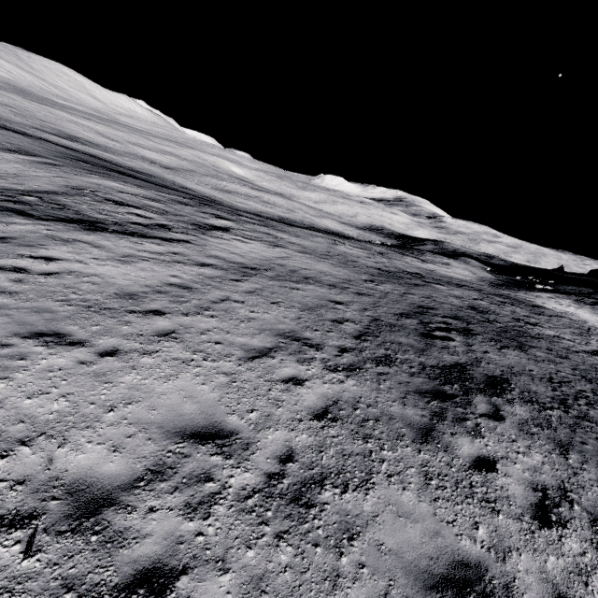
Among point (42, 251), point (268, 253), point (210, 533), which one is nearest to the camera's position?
point (210, 533)

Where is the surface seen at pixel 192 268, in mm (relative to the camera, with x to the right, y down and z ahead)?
(-4081, -1158, 11406)

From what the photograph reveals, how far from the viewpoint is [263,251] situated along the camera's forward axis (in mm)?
16734

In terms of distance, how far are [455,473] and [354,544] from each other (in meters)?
2.57

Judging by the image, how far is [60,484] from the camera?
3871 millimetres

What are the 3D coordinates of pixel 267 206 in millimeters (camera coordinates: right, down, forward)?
(-7426, -21835, 70938)

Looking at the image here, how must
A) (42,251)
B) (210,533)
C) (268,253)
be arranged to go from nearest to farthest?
(210,533)
(42,251)
(268,253)

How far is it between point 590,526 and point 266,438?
5.79 meters

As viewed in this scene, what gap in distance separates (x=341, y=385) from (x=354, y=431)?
54.7 inches

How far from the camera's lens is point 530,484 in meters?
5.70

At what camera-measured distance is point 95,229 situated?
481 inches

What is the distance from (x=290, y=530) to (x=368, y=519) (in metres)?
1.23

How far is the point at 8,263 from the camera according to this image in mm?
8109

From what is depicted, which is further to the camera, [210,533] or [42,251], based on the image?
[42,251]

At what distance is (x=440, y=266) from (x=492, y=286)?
19.4 feet

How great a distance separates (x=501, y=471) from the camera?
5.83 meters

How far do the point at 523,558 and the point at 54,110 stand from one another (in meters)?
114

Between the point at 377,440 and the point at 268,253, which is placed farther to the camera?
the point at 268,253

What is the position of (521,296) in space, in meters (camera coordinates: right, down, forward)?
(21.80, -0.23, 29.25)

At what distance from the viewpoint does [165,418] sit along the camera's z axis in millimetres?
5137

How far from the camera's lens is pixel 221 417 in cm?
548

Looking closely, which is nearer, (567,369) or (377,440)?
(377,440)

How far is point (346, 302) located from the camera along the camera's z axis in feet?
41.9
